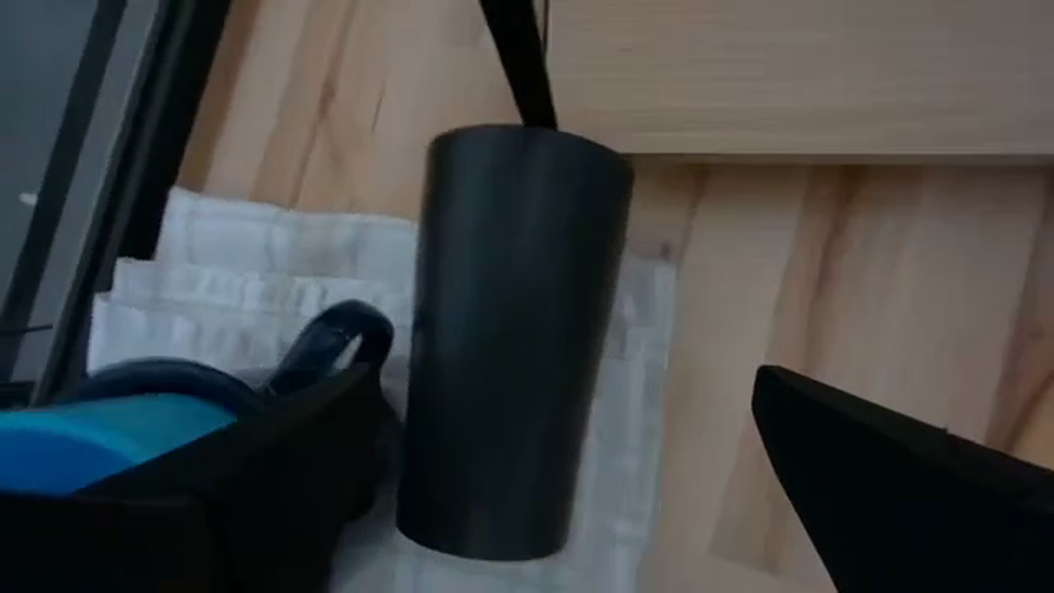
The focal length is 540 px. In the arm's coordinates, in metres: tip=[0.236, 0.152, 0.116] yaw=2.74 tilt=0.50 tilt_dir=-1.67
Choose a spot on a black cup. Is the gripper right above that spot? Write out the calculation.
Black cup: at (513, 345)
Where the gripper would land: (597, 383)
Error right in the image ≈ -0.025 m
Error up in the image ≈ 0.013 m
Image right, in the arm's axes = (cos(yaw), sin(yaw)) = (cos(2.74), sin(2.74)) = (-0.920, 0.391)
Image up, in the arm's axes = (-sin(yaw), cos(yaw)) = (-0.391, -0.920)
Move = error right · image right + error up · image up = -0.025 · (-0.920, 0.391) + 0.013 · (-0.391, -0.920) = (0.018, -0.022) m
Goal = tip + move = (0.236, 0.152) + (0.018, -0.022) = (0.254, 0.130) m
Distance to move = √(0.018² + (-0.022)²) = 0.028 m
Lined up (within 0.02 m)? 0.028 ≥ 0.02, so no
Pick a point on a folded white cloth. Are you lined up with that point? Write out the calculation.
Folded white cloth: at (247, 270)
Where the gripper would land: (597, 383)
Error right in the image ≈ -0.163 m
Error up in the image ≈ 0.050 m
Image right, in the arm's axes = (cos(yaw), sin(yaw)) = (cos(2.74), sin(2.74)) = (-0.920, 0.391)
Image up, in the arm's axes = (-sin(yaw), cos(yaw)) = (-0.391, -0.920)
Move = error right · image right + error up · image up = -0.163 · (-0.920, 0.391) + 0.050 · (-0.391, -0.920) = (0.130, -0.110) m
Goal = tip + move = (0.236, 0.152) + (0.130, -0.110) = (0.366, 0.042) m
Distance to move = √(0.130² + (-0.110)²) = 0.170 m
Lined up (within 0.02 m)? 0.170 ≥ 0.02, so no
